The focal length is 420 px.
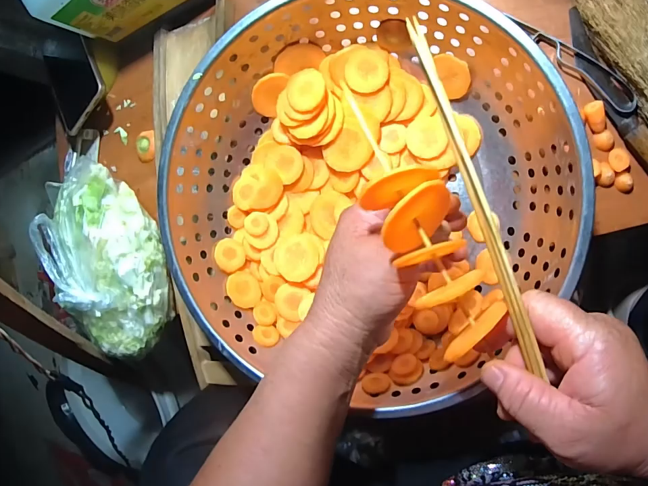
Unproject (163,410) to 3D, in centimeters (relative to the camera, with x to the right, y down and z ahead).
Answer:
(-24.0, 23.4, 53.0)

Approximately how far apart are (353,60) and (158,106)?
22.4cm

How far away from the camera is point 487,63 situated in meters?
0.290

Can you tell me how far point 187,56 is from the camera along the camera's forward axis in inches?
16.11

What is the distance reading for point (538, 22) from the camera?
315 millimetres

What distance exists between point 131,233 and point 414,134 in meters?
0.304

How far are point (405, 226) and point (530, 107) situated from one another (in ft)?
0.511

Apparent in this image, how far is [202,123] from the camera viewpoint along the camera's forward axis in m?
0.344

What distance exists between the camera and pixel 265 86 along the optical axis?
0.355 metres

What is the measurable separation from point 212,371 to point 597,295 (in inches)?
21.38

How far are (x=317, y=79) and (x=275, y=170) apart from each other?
0.092 m

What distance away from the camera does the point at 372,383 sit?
0.338m

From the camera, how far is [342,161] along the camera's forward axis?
0.365m

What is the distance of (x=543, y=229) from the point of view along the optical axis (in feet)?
0.975

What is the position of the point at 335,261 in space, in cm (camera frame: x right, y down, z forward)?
(0.7, 1.1, 25.8)

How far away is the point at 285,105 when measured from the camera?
354 mm

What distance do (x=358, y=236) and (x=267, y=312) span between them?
161 mm

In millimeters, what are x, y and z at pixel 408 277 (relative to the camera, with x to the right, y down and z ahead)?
(52, 21, 253)
